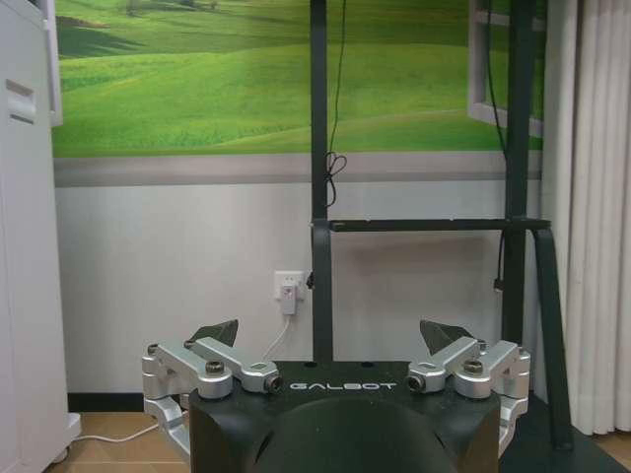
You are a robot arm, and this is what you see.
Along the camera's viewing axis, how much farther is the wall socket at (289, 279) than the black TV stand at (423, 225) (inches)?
12.1 inches
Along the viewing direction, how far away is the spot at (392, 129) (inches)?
42.9 inches
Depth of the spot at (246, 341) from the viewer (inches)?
45.3 inches
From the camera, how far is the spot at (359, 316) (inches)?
44.8 inches
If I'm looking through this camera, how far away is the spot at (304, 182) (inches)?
43.6 inches
